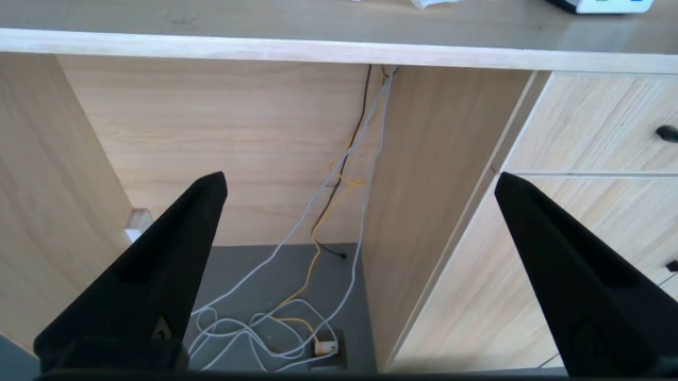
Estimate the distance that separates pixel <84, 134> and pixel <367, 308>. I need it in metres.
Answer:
0.899
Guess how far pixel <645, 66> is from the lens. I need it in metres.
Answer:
0.315
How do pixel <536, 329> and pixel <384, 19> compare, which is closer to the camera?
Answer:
pixel <384, 19>
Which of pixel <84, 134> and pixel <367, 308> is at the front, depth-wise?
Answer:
pixel <84, 134>
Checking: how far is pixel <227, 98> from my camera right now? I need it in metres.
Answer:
0.849
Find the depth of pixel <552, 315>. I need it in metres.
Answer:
0.096
